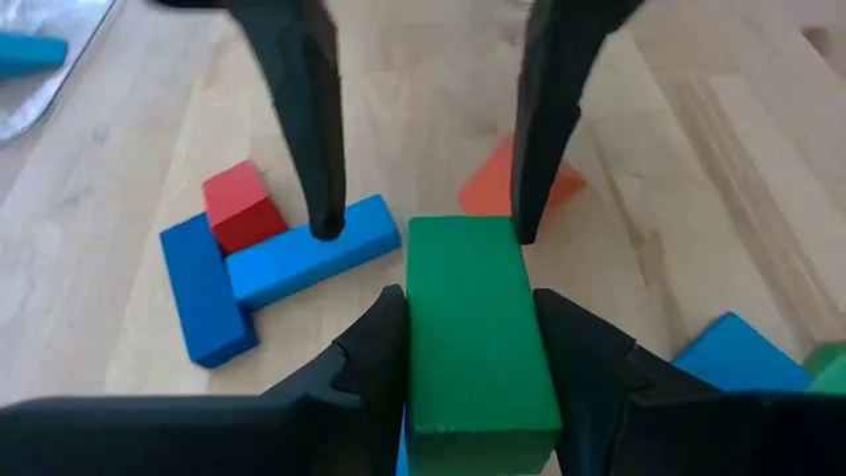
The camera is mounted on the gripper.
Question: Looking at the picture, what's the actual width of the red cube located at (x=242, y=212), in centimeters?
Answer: 3.0

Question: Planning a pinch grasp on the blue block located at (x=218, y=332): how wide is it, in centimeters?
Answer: 2.4

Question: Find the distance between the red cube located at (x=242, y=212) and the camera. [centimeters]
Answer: 19.1

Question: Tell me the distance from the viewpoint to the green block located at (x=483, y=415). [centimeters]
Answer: 7.8

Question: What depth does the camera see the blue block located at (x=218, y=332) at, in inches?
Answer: 6.8

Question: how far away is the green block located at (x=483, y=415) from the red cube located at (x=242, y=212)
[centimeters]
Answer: 15.3

